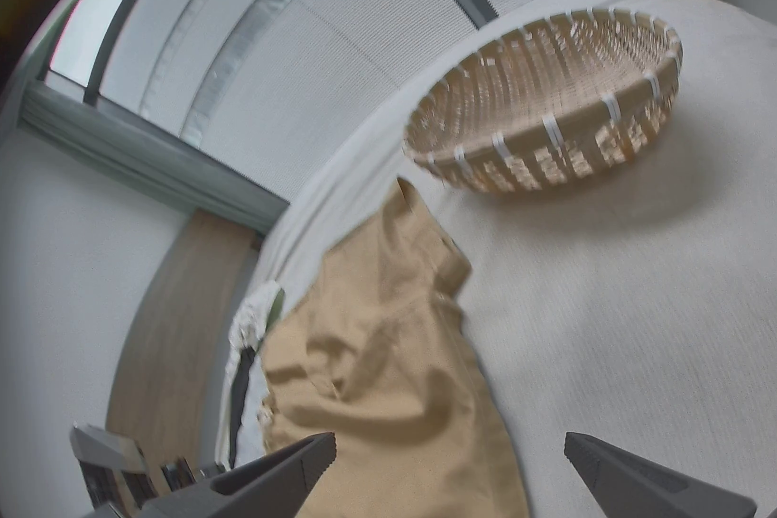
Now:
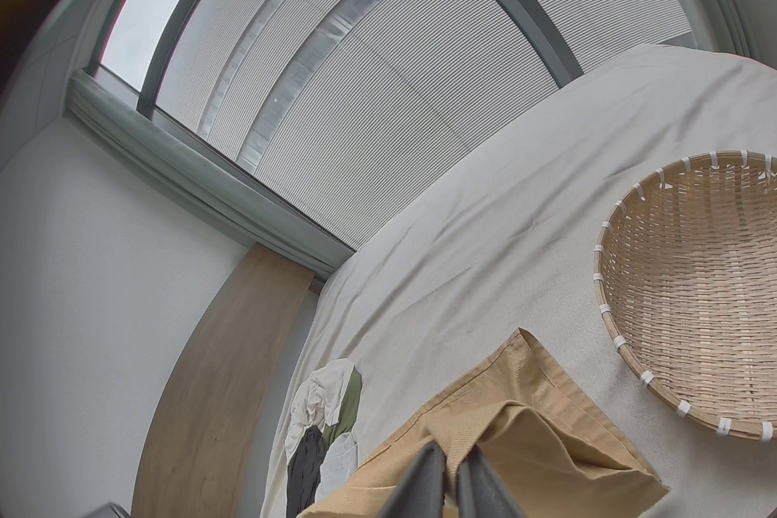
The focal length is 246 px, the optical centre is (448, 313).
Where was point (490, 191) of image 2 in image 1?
[394, 120]
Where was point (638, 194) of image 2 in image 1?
[459, 71]
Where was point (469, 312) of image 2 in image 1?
[358, 205]
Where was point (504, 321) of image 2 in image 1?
[378, 201]
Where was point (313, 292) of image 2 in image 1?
[255, 249]
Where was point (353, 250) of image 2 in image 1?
[289, 202]
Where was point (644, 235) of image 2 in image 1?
[469, 101]
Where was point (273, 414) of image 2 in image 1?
[223, 364]
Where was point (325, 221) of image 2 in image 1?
[261, 177]
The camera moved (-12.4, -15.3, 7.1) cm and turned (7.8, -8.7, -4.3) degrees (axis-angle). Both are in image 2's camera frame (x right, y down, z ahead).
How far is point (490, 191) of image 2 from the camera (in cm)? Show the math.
In image 1: (394, 120)
Lens distortion: too large to triangulate
Depth by eye ≈ 57.5 cm
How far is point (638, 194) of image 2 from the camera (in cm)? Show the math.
In image 1: (459, 71)
Lens distortion: too large to triangulate
Depth by eye ≈ 20.5 cm
